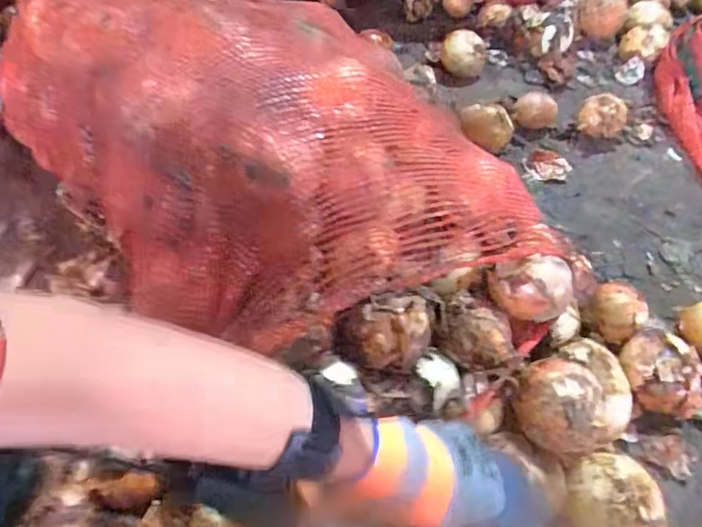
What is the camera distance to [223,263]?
45.5cm

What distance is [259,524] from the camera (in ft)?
1.497

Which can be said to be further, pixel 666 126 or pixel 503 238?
pixel 666 126

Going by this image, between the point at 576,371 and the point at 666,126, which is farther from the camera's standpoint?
the point at 666,126

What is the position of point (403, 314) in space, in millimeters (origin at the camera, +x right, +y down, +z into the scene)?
(49, 46, 465)

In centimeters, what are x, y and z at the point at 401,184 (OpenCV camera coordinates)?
(4.9, -7.7, 47.8)

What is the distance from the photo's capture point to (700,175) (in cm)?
80.2

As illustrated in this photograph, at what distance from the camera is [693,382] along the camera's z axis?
1.795 feet

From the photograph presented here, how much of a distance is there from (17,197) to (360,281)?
1.901 feet

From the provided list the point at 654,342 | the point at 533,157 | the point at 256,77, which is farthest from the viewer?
the point at 533,157

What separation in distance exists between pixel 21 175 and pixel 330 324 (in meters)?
0.563

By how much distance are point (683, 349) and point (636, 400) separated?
0.078 metres

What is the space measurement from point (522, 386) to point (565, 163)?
460mm

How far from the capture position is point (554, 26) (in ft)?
3.072

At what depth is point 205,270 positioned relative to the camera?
45.7 centimetres

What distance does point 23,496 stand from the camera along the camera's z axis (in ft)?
1.711

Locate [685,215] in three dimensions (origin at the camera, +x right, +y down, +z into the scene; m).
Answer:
(0.526, -0.075, 0.766)

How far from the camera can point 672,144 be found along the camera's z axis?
86.6 centimetres

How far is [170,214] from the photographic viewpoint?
433 millimetres

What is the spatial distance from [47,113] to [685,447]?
81.6 cm

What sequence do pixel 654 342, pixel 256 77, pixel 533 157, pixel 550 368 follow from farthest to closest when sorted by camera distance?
pixel 533 157, pixel 654 342, pixel 550 368, pixel 256 77

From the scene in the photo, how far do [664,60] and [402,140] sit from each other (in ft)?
2.435

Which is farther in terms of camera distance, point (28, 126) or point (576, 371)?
point (28, 126)
